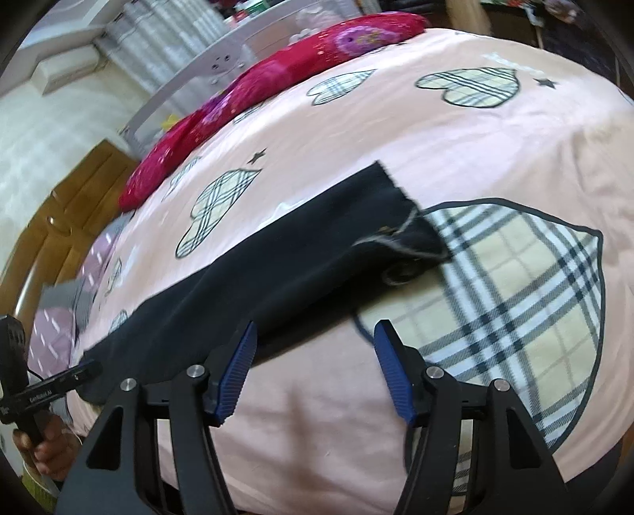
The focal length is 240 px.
Q1. Give me the range from the camera to the point at column 409, row 249.
A1. Its depth is about 5.2 inches.

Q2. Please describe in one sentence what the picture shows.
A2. A black piece of fabric lies on a bed covered with a pale pink sheet with plaid hearts, with black gripper jaws with blue pads in the foreground and a second gripper device held by a hand at the lower left.

Q3. distance the point at column 409, row 249 and the surface at column 247, row 439
A3. Approximately 6.8 inches.

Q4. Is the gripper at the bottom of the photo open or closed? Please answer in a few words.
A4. It is open.

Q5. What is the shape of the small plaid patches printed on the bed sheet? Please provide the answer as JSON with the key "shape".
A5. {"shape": "heart"}

